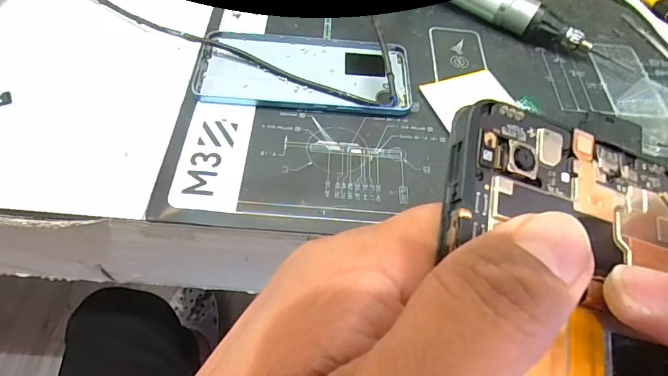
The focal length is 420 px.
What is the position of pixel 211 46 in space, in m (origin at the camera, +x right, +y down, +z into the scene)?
(-0.099, -0.115, 0.343)

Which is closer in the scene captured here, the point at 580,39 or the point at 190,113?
the point at 190,113

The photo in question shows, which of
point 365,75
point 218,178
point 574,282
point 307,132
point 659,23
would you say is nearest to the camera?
point 574,282

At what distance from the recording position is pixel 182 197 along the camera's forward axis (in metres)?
0.264

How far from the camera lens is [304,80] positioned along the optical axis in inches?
13.08

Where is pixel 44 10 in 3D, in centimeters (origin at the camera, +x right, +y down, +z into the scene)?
(-24.4, -15.0, 35.8)

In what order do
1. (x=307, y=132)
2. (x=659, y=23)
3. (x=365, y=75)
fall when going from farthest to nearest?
(x=659, y=23)
(x=365, y=75)
(x=307, y=132)

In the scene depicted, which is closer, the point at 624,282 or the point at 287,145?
the point at 624,282

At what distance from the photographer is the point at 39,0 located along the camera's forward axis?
36.2 cm

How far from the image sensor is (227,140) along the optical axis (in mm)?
294

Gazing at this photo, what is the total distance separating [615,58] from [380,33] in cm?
22.4

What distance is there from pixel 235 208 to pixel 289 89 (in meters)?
0.110

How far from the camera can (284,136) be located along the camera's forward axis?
0.990 feet

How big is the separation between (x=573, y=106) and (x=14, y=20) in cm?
46.5

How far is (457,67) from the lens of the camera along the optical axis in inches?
14.10

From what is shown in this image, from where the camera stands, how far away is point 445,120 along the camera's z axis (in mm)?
318

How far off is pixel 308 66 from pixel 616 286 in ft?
0.940

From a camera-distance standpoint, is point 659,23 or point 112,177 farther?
point 659,23

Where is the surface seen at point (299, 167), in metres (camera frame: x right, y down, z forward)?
(-0.024, -0.014, 0.289)

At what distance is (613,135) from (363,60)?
201 mm

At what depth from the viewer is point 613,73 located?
36.7cm

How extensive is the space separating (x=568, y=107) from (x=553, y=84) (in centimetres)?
2.6

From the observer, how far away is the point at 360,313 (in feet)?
0.246
